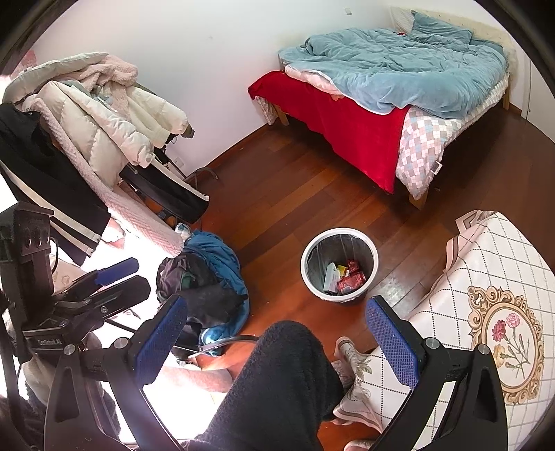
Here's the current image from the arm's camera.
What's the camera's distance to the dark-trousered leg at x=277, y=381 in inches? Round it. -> roughly 13 inches
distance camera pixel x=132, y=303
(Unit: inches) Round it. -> roughly 5 inches
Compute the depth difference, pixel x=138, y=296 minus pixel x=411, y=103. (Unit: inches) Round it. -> roughly -16 inches
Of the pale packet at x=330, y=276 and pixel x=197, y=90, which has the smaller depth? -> the pale packet at x=330, y=276
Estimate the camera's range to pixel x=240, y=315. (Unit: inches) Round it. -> roughly 34 inches
